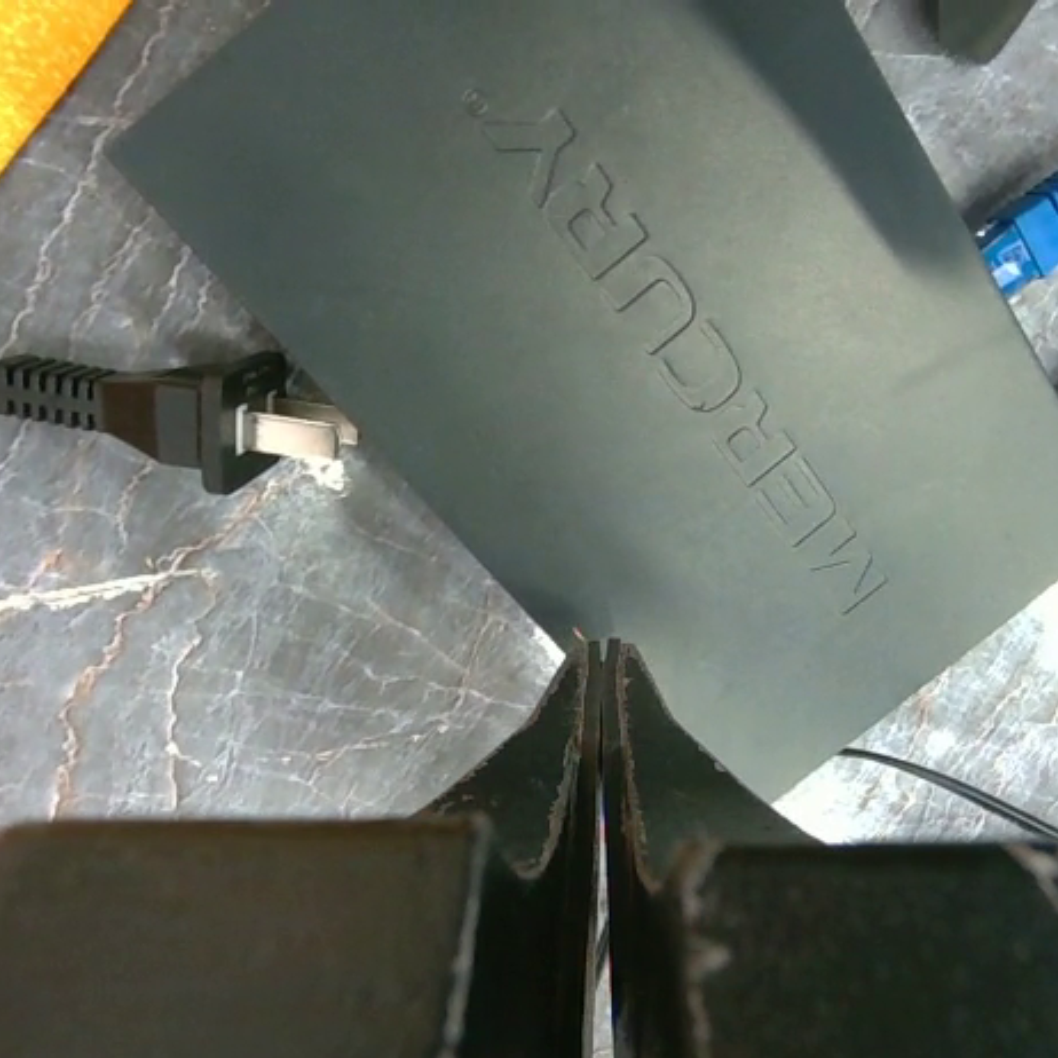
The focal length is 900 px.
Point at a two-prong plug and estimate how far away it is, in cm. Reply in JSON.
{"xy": [188, 417], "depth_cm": 13.8}
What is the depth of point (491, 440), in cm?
14.6
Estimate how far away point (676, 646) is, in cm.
16.4
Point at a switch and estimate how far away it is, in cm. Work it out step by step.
Position in the image: (626, 344)
Opposite edges: (431, 506), (888, 90)
Apparent size = sqrt((888 - 431)^2 + (506 - 90)^2) = 618 px
True size ≈ 9.8 cm
Distance = focal length * true size / apparent size = 900 * 9.8 / 618 = 14.3 cm
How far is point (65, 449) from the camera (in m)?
0.158
